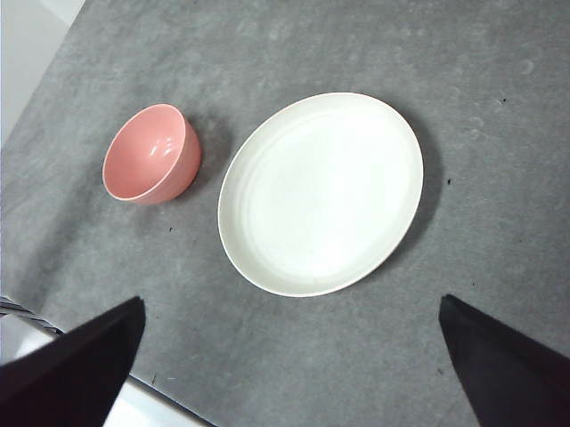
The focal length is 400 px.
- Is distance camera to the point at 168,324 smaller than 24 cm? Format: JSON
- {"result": false}
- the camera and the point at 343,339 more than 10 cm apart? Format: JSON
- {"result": true}
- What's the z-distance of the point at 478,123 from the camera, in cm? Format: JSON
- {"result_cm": 34}
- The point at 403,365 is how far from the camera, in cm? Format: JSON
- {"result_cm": 30}
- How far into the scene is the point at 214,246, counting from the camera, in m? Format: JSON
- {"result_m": 0.42}
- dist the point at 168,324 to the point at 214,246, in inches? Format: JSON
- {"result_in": 4}
